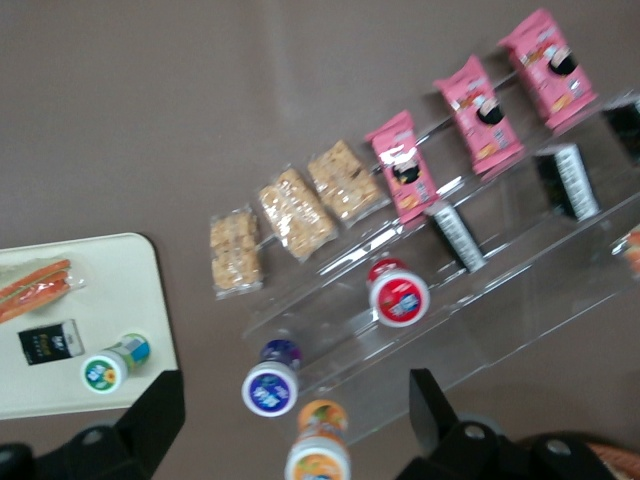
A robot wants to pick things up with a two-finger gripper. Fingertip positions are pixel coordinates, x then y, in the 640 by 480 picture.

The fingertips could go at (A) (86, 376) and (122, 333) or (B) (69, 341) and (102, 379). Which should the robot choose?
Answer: A

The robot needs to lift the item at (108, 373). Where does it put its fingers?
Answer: [[97, 343], [132, 385]]

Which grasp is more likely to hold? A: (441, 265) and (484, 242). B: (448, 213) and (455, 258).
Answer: A

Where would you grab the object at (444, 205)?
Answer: [[432, 248], [472, 222]]

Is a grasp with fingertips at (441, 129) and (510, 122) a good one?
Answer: Yes

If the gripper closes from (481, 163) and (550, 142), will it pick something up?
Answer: No

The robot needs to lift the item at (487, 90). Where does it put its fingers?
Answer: [[445, 140], [505, 108]]

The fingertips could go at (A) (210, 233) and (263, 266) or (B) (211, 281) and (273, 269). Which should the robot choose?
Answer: B

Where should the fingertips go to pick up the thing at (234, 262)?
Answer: [[209, 256], [265, 246]]

